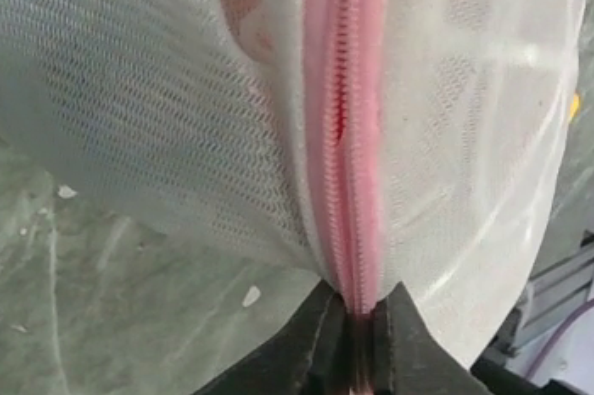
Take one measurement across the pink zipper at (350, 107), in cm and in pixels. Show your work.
Real size ~ 1.3 cm
Edges: (306, 106), (378, 108)
Size in pixels = sqrt((378 - 306)**2 + (108 - 106)**2) = 72 px
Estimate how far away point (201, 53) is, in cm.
12.9
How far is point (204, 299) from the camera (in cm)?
28.8
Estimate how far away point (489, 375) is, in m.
0.478
